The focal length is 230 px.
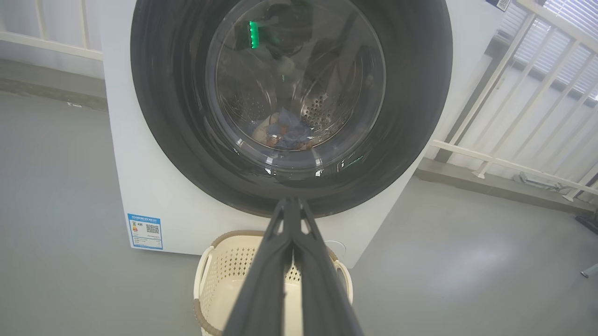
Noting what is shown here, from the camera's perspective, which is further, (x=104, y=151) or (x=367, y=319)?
(x=104, y=151)

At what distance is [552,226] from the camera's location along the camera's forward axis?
1.216 meters

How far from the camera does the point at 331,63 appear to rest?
374 mm

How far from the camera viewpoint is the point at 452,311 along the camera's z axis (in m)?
0.622

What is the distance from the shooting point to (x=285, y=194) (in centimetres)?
42.0

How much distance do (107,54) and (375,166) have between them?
0.451 m

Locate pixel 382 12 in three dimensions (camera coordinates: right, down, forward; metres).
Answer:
(0.112, -0.202, 0.295)

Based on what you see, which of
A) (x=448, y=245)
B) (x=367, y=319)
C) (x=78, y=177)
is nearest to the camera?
(x=367, y=319)

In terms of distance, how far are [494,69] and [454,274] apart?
103.0cm

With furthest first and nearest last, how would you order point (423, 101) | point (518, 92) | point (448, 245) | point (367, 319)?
point (518, 92) → point (448, 245) → point (367, 319) → point (423, 101)

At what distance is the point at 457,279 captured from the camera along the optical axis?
73.5 cm

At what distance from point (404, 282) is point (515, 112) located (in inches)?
47.67

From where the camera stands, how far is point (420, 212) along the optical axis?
1.025m

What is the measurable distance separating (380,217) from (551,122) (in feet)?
4.755

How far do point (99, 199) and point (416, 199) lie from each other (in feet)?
4.105

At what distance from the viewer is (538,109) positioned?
117.8cm

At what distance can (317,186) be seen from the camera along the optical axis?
424 mm

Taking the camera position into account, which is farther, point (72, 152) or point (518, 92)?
point (518, 92)

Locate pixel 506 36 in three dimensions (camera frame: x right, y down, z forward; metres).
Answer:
(0.984, -0.609, 1.020)

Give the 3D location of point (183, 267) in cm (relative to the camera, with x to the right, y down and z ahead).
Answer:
(-27.5, 24.8, 53.5)

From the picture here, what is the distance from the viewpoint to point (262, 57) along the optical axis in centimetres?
37.1

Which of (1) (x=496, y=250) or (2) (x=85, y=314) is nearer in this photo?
(2) (x=85, y=314)

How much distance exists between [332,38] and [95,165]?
0.846m
